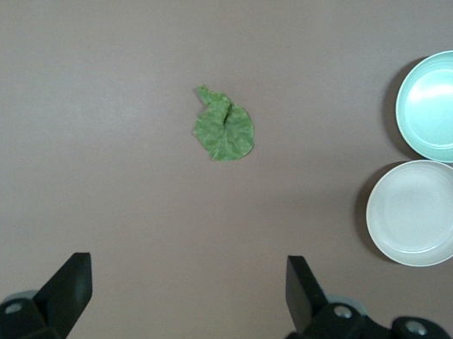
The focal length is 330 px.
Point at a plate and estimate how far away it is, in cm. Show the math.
Location: (421, 205)
Opposite edges: (421, 160), (421, 265)
Apparent size = 265 − 160 = 105 px
Real size ≈ 19.7 cm
Depth = focal length × real size ÷ apparent size = 330 × 19.7 ÷ 105 = 61.9 cm
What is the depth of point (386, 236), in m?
0.620
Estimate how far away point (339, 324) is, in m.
0.099
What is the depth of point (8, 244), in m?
0.652
